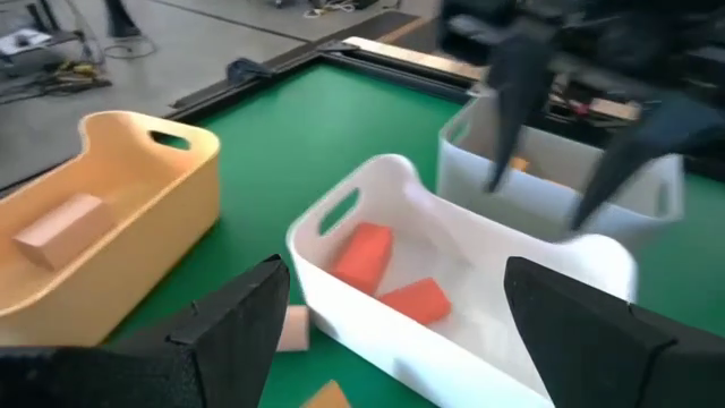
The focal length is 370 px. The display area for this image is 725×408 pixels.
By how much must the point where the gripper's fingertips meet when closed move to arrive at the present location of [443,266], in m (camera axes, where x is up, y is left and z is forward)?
(-0.036, -0.061, 0.233)

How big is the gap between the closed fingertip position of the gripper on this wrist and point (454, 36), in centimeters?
17.0

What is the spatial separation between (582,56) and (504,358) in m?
0.225

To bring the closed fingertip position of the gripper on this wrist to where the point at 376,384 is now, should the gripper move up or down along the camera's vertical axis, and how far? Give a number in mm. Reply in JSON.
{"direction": "down", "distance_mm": 106}

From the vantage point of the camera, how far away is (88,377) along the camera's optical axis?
3.9cm

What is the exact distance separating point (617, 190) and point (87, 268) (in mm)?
328

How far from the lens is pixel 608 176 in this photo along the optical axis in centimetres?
20.8

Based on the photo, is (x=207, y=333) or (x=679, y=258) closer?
(x=207, y=333)

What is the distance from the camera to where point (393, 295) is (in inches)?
11.75

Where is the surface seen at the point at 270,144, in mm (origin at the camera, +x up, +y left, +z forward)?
(86, 131, 500)

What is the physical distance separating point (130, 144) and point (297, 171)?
0.179 meters

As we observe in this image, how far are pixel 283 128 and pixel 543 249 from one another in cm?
38.8

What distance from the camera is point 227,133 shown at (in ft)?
1.672

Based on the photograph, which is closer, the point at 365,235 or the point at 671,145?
the point at 671,145

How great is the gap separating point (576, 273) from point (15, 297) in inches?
17.26

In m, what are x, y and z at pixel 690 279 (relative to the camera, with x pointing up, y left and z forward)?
(-0.070, -0.319, 0.358)

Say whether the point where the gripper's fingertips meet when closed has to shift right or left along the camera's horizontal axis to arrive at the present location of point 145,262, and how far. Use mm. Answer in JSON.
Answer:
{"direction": "left", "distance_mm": 182}

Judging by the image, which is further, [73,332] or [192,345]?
[73,332]

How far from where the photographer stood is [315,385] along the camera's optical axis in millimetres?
257

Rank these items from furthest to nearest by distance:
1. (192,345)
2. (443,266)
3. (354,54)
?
(354,54) > (443,266) > (192,345)

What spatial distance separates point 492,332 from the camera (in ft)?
1.023

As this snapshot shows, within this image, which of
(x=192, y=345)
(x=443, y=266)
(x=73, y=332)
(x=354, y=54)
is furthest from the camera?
(x=354, y=54)

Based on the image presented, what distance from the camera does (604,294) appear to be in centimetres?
8.0

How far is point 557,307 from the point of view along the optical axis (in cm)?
8.2

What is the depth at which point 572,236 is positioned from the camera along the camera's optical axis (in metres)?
0.315

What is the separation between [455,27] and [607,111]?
1.450 ft

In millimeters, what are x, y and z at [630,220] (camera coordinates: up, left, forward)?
(-9, -200, 277)
